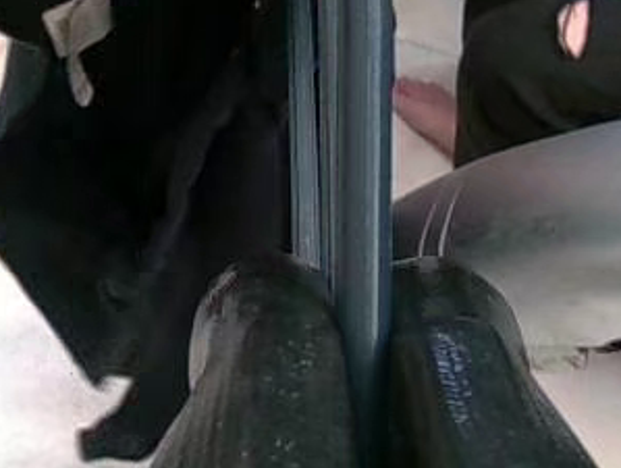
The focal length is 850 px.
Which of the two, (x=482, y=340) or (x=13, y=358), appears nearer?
(x=482, y=340)

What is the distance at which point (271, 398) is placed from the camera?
0.064 m

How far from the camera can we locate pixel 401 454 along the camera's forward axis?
0.066m

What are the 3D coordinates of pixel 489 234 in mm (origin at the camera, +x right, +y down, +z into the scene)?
(76, 0, 360)

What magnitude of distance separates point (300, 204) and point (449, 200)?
0.294 m

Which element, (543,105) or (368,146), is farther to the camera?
(543,105)

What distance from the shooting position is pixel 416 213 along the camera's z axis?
16.08 inches

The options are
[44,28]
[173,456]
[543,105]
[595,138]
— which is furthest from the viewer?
[543,105]

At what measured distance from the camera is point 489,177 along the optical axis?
0.376m

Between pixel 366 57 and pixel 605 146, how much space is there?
0.280 m

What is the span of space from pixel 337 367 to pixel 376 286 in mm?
11

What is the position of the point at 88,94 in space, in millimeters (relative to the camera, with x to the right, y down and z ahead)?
(-59, -37, 219)

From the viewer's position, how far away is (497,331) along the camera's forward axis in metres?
0.073

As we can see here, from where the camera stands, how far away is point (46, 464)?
0.801m

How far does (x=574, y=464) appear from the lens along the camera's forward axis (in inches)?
2.45

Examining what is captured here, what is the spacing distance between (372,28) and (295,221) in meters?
0.030

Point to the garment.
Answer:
(146,53)

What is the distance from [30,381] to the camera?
83.5 centimetres
